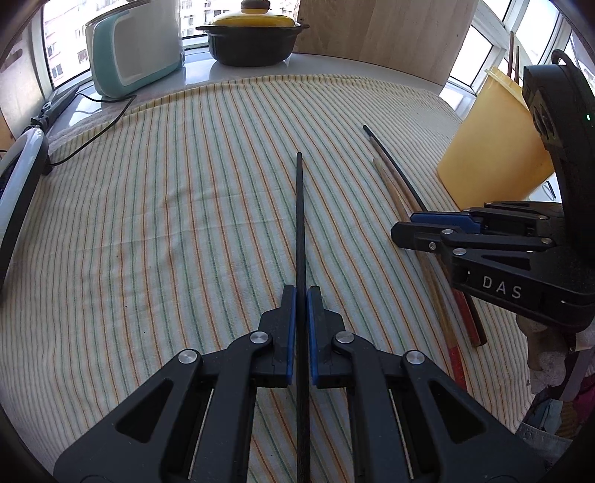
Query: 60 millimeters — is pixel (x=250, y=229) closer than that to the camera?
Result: no
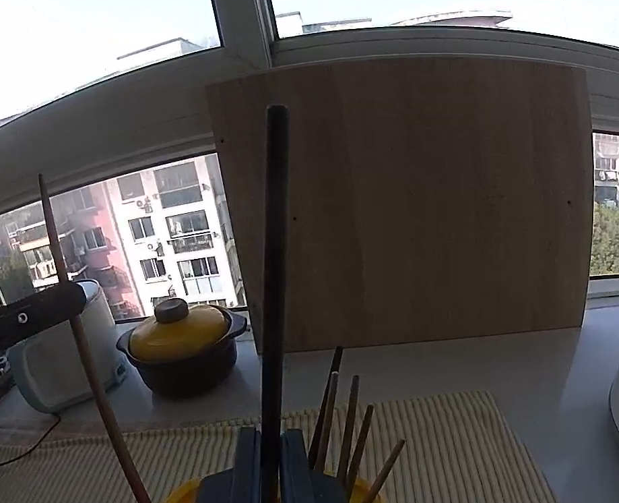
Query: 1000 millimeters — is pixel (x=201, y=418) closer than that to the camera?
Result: yes
